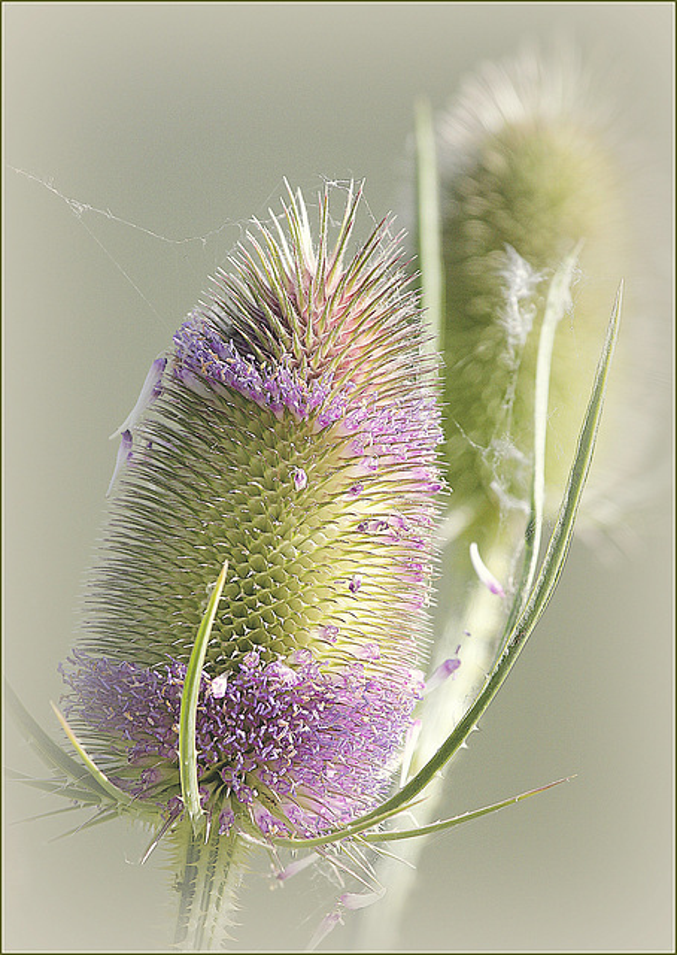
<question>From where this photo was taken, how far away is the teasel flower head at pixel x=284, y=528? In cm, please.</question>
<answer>Estimated at 14 centimeters.</answer>
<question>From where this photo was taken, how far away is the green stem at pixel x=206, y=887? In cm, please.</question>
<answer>Estimated at 14 centimeters.</answer>
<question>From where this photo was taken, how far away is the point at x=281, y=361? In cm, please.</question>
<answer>Estimated at 14 centimeters.</answer>
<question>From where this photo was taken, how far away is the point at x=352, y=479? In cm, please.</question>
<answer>Estimated at 14 centimeters.</answer>
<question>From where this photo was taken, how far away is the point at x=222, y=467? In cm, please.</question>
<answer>Estimated at 14 centimeters.</answer>
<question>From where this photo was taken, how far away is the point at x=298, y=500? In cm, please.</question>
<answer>Estimated at 14 centimeters.</answer>
